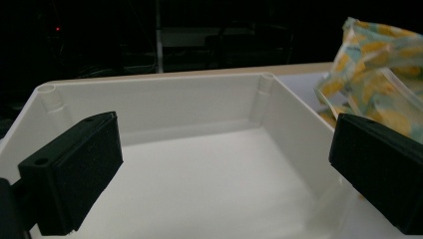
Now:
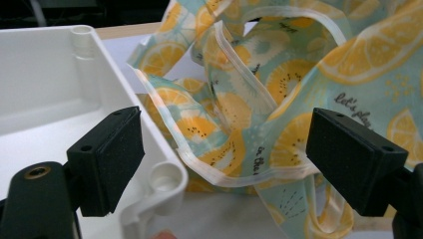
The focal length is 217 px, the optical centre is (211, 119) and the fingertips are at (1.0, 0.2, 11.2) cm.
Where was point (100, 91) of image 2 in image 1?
[265, 115]
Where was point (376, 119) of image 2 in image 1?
out of view
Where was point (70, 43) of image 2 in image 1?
[257, 83]
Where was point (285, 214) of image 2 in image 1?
out of view
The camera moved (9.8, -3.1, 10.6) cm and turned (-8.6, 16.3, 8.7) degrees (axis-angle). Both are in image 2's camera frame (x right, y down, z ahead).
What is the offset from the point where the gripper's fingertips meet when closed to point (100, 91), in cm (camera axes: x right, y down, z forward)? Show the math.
In image 1: (265, 115)
Lens distortion: small
Corrected for the turn = (265, 115) rotated by (8.6, -16.3, -8.7) degrees = (199, 79)
Disparity in x = 199 - 100 = 99 px
Pixels from centre = 199 - 211 = -12 px
Depth = (focal length * move right - pixels from centre * move ahead) / disparity = (217 * 9.8 - (-12) * 10.6) / 99 = (2126.6 - (-127.2)) / 99 = 2253.8 / 99 = 22.8 cm
Right of the camera = (x - centre x) * depth / focal length = (100 - 211) * 22.8 / 217 = -11.7 cm
Down from the camera = (y - centre y) * depth / focal length = (91 - 119) * 22.8 / 217 = -2.9 cm
From the fingertips = (right, down, depth) - fingertips = (-11.7, -2.9, 22.8) - (1.0, 0.2, 11.2) = (-12.7, -3.1, 11.6) cm
Between the fingers? no
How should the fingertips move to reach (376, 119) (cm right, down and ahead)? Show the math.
In image 1: out of view, so can't triangulate
Depth by eye ~ 12.0 cm
Right of the camera = (x - centre x) * depth / focal length = (376 - 211) * 12.0 / 217 = 9.1 cm
Down from the camera = (y - centre y) * depth / focal length = (119 - 119) * 12.0 / 217 = 0.0 cm
From the fingertips = (right, down, depth) - fingertips = (9.1, 0.0, 12.0) - (1.0, 0.2, 11.2) = (8.1, -0.2, 0.8) cm
Between the fingers? no
